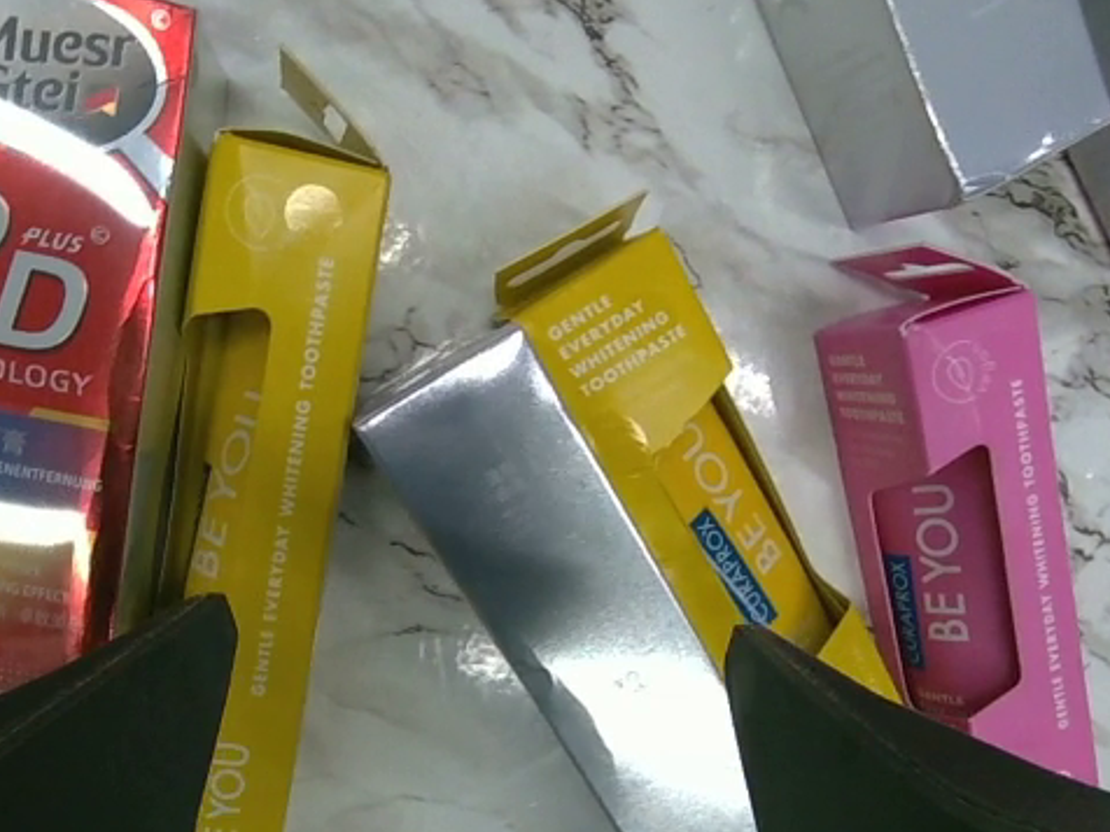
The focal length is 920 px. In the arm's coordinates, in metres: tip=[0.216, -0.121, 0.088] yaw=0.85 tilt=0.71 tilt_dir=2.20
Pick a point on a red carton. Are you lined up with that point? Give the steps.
Red carton: pixel (22, 131)
Going straight down, the gripper lands at: (423, 557)
Error right in the image ≈ -0.072 m
Error up in the image ≈ 0.088 m
Image right, in the arm's axes = (cos(yaw), sin(yaw)) = (cos(0.85), sin(0.85)) = (0.660, 0.751)
Image up, in the arm's axes = (-sin(yaw), cos(yaw)) = (-0.751, 0.660)
Move = error right × image right + error up × image up = -0.072 × (0.660, 0.751) + 0.088 × (-0.751, 0.660) = (-0.114, 0.004) m
New position = tip + move = (0.216, -0.121) + (-0.114, 0.004) = (0.102, -0.117) m
Length of the move = √((-0.114)² + 0.004²) = 0.114 m
Lined up (within 0.02 m)? 0.114 ≥ 0.02, so no
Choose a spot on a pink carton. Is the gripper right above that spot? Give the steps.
Pink carton: pixel (933, 381)
Going straight down, the gripper lands at: (423, 557)
Error right in the image ≈ 0.108 m
Error up in the image ≈ 0.043 m
Image right, in the arm's axes = (cos(yaw), sin(yaw)) = (cos(0.85), sin(0.85)) = (0.660, 0.751)
Image up, in the arm's axes = (-sin(yaw), cos(yaw)) = (-0.751, 0.660)
Move = error right × image right + error up × image up = 0.108 × (0.660, 0.751) + 0.043 × (-0.751, 0.660) = (0.039, 0.109) m
New position = tip + move = (0.216, -0.121) + (0.039, 0.109) = (0.255, -0.012) m
Length of the move = √(0.039² + 0.109²) = 0.116 m
Lined up (within 0.02 m)? 0.116 ≥ 0.02, so no
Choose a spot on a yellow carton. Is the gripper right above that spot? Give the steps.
Yellow carton: pixel (297, 210)
Going straight down, the gripper lands at: (423, 557)
Error right in the image ≈ -0.025 m
Error up in the image ≈ 0.075 m
Image right, in the arm's axes = (cos(yaw), sin(yaw)) = (cos(0.85), sin(0.85)) = (0.660, 0.751)
Image up, in the arm's axes = (-sin(yaw), cos(yaw)) = (-0.751, 0.660)
Move = error right × image right + error up × image up = -0.025 × (0.660, 0.751) + 0.075 × (-0.751, 0.660) = (-0.073, 0.031) m
New position = tip + move = (0.216, -0.121) + (-0.073, 0.031) = (0.143, -0.090) m
Length of the move = √((-0.073)² + 0.031²) = 0.079 m
Lined up (within 0.02 m)? 0.079 ≥ 0.02, so no
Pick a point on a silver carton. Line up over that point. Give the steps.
Silver carton: pixel (493, 469)
Going straight down, the gripper lands at: (423, 557)
Error right in the image ≈ 0.010 m
Error up in the image ≈ 0.026 m
Image right, in the arm's axes = (cos(yaw), sin(yaw)) = (cos(0.85), sin(0.85)) = (0.660, 0.751)
Image up, in the arm's axes = (-sin(yaw), cos(yaw)) = (-0.751, 0.660)
Move = error right × image right + error up × image up = 0.010 × (0.660, 0.751) + 0.026 × (-0.751, 0.660) = (-0.013, 0.025) m
New position = tip + move = (0.216, -0.121) + (-0.013, 0.025) = (0.203, -0.096) m
Length of the move = √((-0.013)² + 0.025²) = 0.028 m
Lined up to begin with (within 0.02 m)? 0.028 ≥ 0.02, so no
